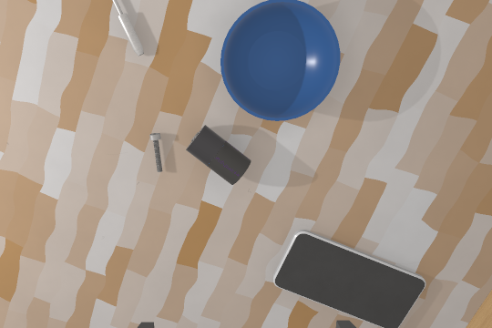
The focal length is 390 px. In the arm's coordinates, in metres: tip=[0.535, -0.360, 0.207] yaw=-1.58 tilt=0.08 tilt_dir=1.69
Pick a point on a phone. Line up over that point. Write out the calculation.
Phone: at (347, 280)
Where the gripper would land: (244, 135)
Gap right in the picture ~ 0.120 m
Gap up in the picture ~ -0.166 m
Picture right, in the arm's axes = (cos(yaw), sin(yaw)) = (cos(-1.58), sin(-1.58)) = (-0.009, -1.000)
Picture up, in the arm's axes = (-sin(yaw), cos(yaw)) = (1.000, -0.009)
Move = gap right * picture right + gap up * picture up = 0.120 * (-0.009, -1.000) + (-0.166) * (1.000, -0.009) = (-0.167, -0.119) m
Goal = tip + move = (0.535, -0.360) + (-0.167, -0.119) = (0.368, -0.479) m
Length of the move = sqrt((-0.167)**2 + (-0.119)**2) = 0.205 m
Already lined up (within 0.02 m)? 0.205 >= 0.02, so no
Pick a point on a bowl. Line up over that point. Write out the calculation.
Bowl: at (280, 59)
Where the gripper would land: (244, 135)
Gap right in the picture ~ 0.034 m
Gap up in the picture ~ 0.077 m
Picture right, in the arm's axes = (cos(yaw), sin(yaw)) = (cos(-1.58), sin(-1.58)) = (-0.009, -1.000)
Picture up, in the arm's axes = (-sin(yaw), cos(yaw)) = (1.000, -0.009)
Move = gap right * picture right + gap up * picture up = 0.034 * (-0.009, -1.000) + 0.077 * (1.000, -0.009) = (0.077, -0.035) m
Goal = tip + move = (0.535, -0.360) + (0.077, -0.035) = (0.612, -0.395) m
Length of the move = sqrt(0.077**2 + (-0.035)**2) = 0.085 m
Already lined up (within 0.02 m)? 0.085 >= 0.02, so no
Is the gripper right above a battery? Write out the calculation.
Battery: at (219, 155)
Where the gripper would land: (244, 135)
Gap right in the picture ~ -0.025 m
Gap up in the picture ~ -0.014 m
Picture right, in the arm's axes = (cos(yaw), sin(yaw)) = (cos(-1.58), sin(-1.58)) = (-0.009, -1.000)
Picture up, in the arm's axes = (-sin(yaw), cos(yaw)) = (1.000, -0.009)
Move = gap right * picture right + gap up * picture up = -0.025 * (-0.009, -1.000) + (-0.014) * (1.000, -0.009) = (-0.014, 0.025) m
Goal = tip + move = (0.535, -0.360) + (-0.014, 0.025) = (0.521, -0.335) m
Length of the move = sqrt((-0.014)**2 + 0.025**2) = 0.029 m
Lined up (within 0.02 m)? 0.029 >= 0.02, so no
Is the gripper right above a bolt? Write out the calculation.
Bolt: at (158, 158)
Where the gripper would land: (244, 135)
Gap right in the picture ~ -0.093 m
Gap up in the picture ~ -0.024 m
Picture right, in the arm's axes = (cos(yaw), sin(yaw)) = (cos(-1.58), sin(-1.58)) = (-0.009, -1.000)
Picture up, in the arm's axes = (-sin(yaw), cos(yaw)) = (1.000, -0.009)
Move = gap right * picture right + gap up * picture up = -0.093 * (-0.009, -1.000) + (-0.024) * (1.000, -0.009) = (-0.023, 0.093) m
Goal = tip + move = (0.535, -0.360) + (-0.023, 0.093) = (0.512, -0.267) m
Length of the move = sqrt((-0.023)**2 + 0.093**2) = 0.096 m
Lined up (within 0.02 m)? 0.096 >= 0.02, so no
